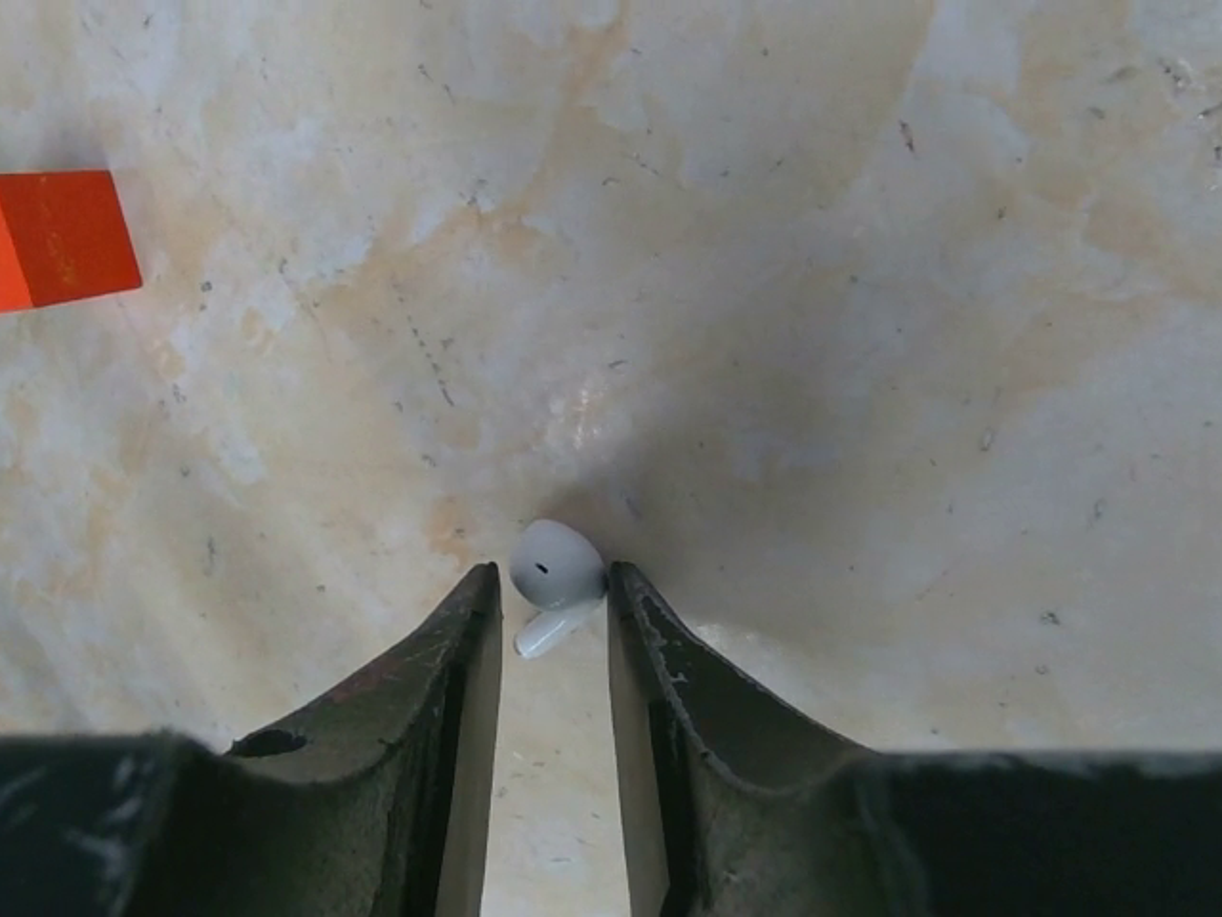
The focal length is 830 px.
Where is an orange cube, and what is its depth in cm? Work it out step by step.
Pixel: (29, 234)
Opposite edges: (17, 175), (41, 305)
Span in pixels = √((41 − 17)² + (305 − 175)²) = 132 px
Real span ≈ 2.4 cm
Depth = focal length × real span / span in pixels = 830 × 2.4 / 132 = 15.1 cm
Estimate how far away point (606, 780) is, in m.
0.170
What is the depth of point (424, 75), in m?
0.135
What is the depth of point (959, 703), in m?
0.132
